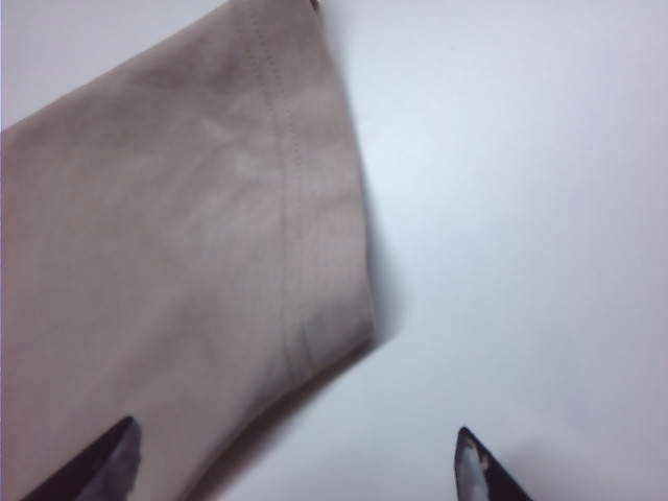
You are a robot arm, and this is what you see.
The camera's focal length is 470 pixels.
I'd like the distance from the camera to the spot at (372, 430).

roughly 13.4 centimeters

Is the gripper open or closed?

The gripper is open.

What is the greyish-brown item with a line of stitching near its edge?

A piece of cloth, possibly a garment

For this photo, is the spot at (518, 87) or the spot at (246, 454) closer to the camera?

the spot at (518, 87)

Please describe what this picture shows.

A piece of fabric with a stitched hem lies on a plain, pale surface, with the dark tips of a gripper visible at the bottom edge.

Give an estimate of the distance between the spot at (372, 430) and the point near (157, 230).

roughly 10.7 centimeters

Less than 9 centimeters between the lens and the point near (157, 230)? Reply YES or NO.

NO

